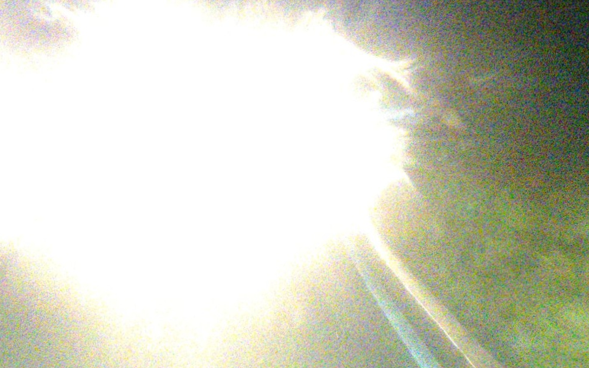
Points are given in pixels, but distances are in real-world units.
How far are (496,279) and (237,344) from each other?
3.25 metres

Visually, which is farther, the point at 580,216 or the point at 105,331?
the point at 580,216

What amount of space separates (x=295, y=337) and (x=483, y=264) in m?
3.65

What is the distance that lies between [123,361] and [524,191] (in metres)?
10.2

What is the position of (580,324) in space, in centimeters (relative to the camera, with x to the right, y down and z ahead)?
(166, 81, 1186)

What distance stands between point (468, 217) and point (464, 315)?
8.84m

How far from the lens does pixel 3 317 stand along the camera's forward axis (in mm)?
13988

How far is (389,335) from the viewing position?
13.6 m

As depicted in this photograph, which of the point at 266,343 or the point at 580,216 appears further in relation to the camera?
the point at 580,216

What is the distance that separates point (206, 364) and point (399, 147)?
36694 millimetres

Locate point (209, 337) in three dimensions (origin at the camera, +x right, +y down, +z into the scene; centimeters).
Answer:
(-55, 99, 1312)

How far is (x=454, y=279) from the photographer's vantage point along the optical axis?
1612cm

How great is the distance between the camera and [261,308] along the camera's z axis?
15.2 m

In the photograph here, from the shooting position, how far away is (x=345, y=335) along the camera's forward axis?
1339cm

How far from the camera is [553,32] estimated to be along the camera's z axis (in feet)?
110

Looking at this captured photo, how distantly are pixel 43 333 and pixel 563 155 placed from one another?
9480 mm

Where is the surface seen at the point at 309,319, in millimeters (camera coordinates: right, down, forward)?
(107, 961, 14452)

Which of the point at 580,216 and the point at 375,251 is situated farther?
the point at 375,251

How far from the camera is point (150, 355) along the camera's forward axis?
1234 centimetres

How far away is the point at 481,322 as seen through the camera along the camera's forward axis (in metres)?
13.6

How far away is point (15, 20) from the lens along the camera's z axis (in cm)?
5253

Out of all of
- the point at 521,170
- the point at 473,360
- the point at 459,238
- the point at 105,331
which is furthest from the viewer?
the point at 521,170

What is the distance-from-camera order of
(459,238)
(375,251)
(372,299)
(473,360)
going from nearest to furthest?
(473,360), (372,299), (459,238), (375,251)
